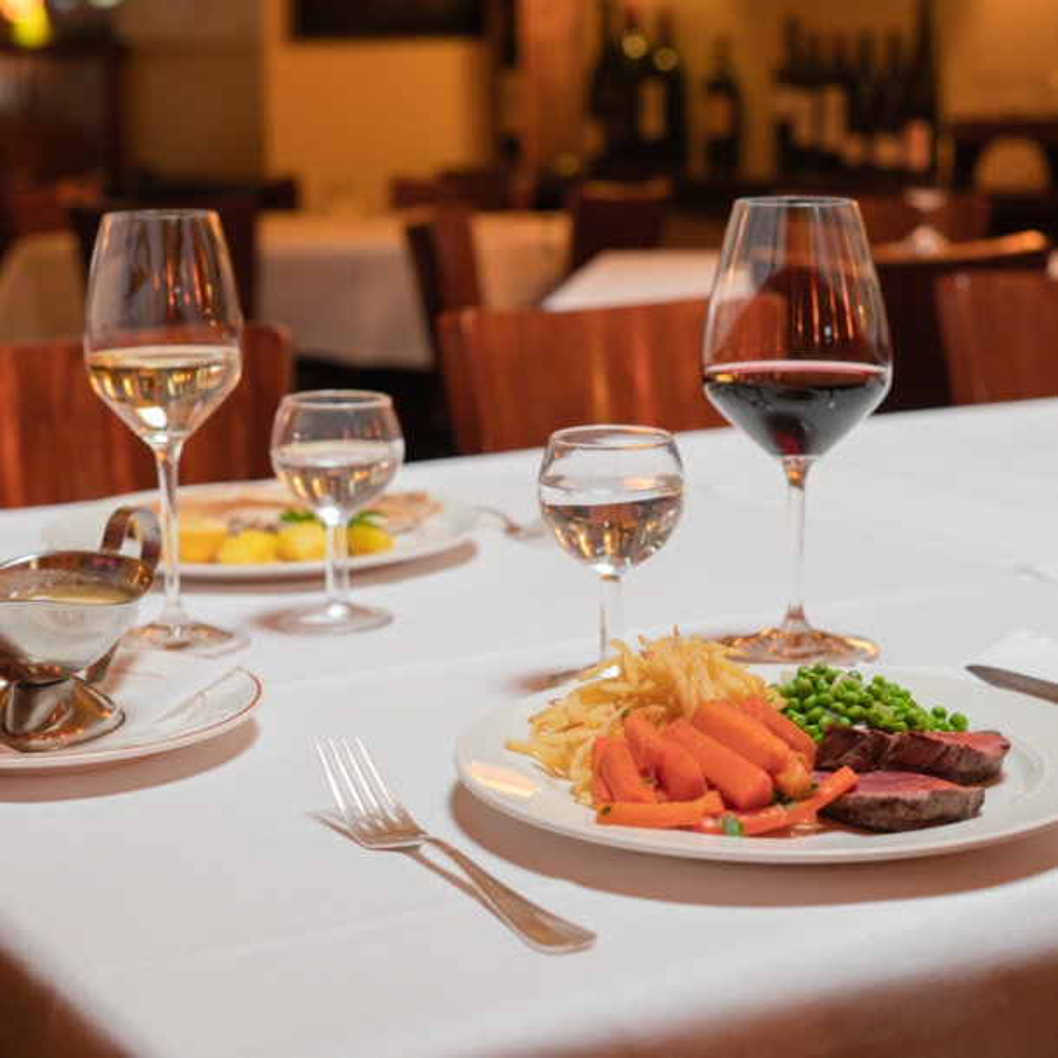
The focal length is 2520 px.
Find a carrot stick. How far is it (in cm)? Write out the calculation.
Position in the image: (784, 810)
Edge pixels: (705, 833), (855, 783)
Size in pixels = √((855 − 705)² + (833 − 783)²) = 158 px
Real size ≈ 6.5 cm
Depth = focal length × real size / size in pixels = 2520 × 6.5 / 158 = 103.7 cm
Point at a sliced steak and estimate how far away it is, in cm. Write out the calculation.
Position in the image: (904, 802)
Edge pixels: (821, 810), (984, 798)
Size in pixels = √((984 − 821)² + (810 − 798)²) = 163 px
Real size ≈ 6.6 cm
Depth = focal length × real size / size in pixels = 2520 × 6.6 / 163 = 102.0 cm
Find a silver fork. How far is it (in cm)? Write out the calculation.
Position in the image: (403, 833)
Edge pixels: (316, 750), (576, 951)
Size in pixels = √((576 − 316)² + (951 − 750)²) = 329 px
Real size ≈ 13.8 cm
Depth = focal length × real size / size in pixels = 2520 × 13.8 / 329 = 105.7 cm
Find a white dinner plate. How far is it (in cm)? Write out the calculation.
Position in the image: (404, 545)
Edge pixels: (44, 531), (463, 542)
Size in pixels = √((463 − 44)² + (542 − 531)²) = 419 px
Real size ≈ 26.1 cm
Depth = focal length × real size / size in pixels = 2520 × 26.1 / 419 = 157.0 cm
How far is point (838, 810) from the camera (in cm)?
103.4
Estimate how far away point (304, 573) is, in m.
1.513
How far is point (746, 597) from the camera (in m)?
1.456
